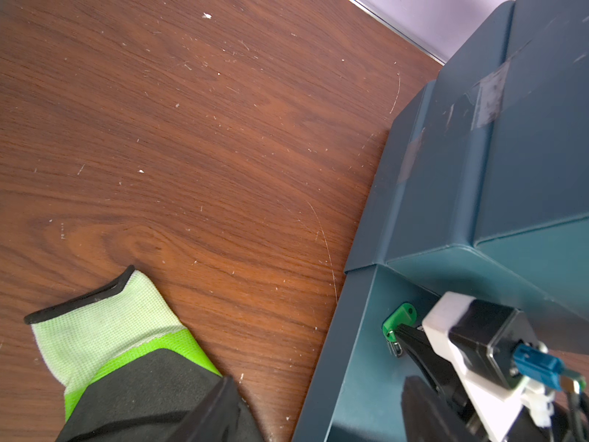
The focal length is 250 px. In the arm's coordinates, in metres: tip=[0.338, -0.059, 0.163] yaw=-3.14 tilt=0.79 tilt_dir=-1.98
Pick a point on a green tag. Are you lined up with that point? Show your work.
Green tag: pixel (405, 314)
Spot straight below the gripper: (258, 337)
Error right in the picture ~ 0.153 m
Error up in the picture ~ 0.018 m
Picture right, in the arm's axes = (cos(yaw), sin(yaw)) = (cos(-3.14), sin(-3.14)) = (-1.000, -0.002)
Picture up, in the arm's axes = (-sin(yaw), cos(yaw)) = (0.002, -1.000)
Move = error right * picture right + error up * picture up = 0.153 * (-1.000, -0.002) + 0.018 * (0.002, -1.000) = (-0.153, -0.018) m
Goal = tip + move = (0.338, -0.059) + (-0.153, -0.018) = (0.185, -0.077) m
Length of the move = sqrt((-0.153)**2 + (-0.018)**2) = 0.154 m
Lined up (within 0.02 m)? 0.154 >= 0.02, so no
